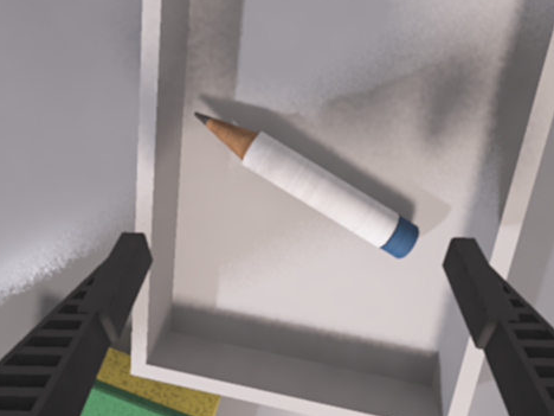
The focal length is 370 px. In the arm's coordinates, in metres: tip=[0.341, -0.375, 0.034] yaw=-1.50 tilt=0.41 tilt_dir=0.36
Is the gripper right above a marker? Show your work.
Marker: pixel (317, 187)
Spot straight below the gripper: (310, 207)
Error right in the picture ≈ 0.004 m
Error up in the picture ≈ 0.015 m
Picture right, in the arm's axes = (cos(yaw), sin(yaw)) = (cos(-1.50), sin(-1.50)) = (0.071, -0.997)
Picture up, in the arm's axes = (-sin(yaw), cos(yaw)) = (0.997, 0.071)
Move = error right * picture right + error up * picture up = 0.004 * (0.071, -0.997) + 0.015 * (0.997, 0.071) = (0.015, -0.003) m
Target = tip + move = (0.341, -0.375) + (0.015, -0.003) = (0.356, -0.378) m
Length of the move = sqrt(0.015^2 + (-0.003)^2) = 0.015 m
Lined up (within 0.02 m)? 0.015 < 0.02, so yes
